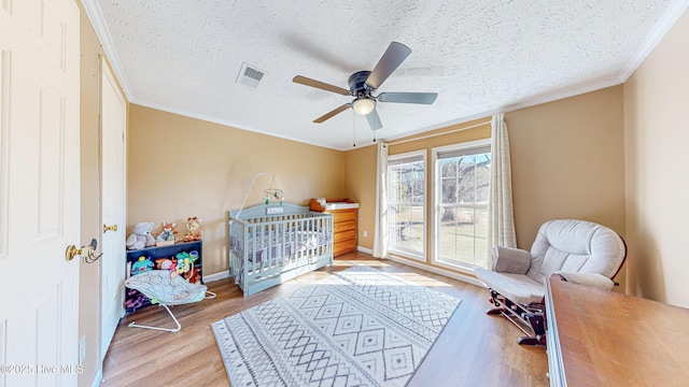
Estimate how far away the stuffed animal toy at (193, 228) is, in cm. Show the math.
Opposite edges: (193, 216), (193, 241)
Real span ~ 30.1 cm
Span in the image = 241 - 216 = 25 px
Focal length ~ 210 px
Depth = focal length * real span / span in the image = 210 * 30.1 / 25 = 252.8 cm
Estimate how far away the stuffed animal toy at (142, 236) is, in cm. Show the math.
Opposite edges: (125, 242), (155, 242)
Real span ~ 31.4 cm
Span in the image = 155 - 125 = 30 px
Depth = focal length * real span / span in the image = 210 * 31.4 / 30 = 219.8 cm
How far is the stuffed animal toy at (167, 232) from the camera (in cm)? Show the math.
Opposite edges: (165, 222), (165, 245)
Real span ~ 26.6 cm
Span in the image = 245 - 222 = 23 px
Depth = focal length * real span / span in the image = 210 * 26.6 / 23 = 242.9 cm
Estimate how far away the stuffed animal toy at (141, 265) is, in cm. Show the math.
Opposite edges: (131, 265), (154, 265)
Real span ~ 23.9 cm
Span in the image = 154 - 131 = 23 px
Depth = focal length * real span / span in the image = 210 * 23.9 / 23 = 218.2 cm
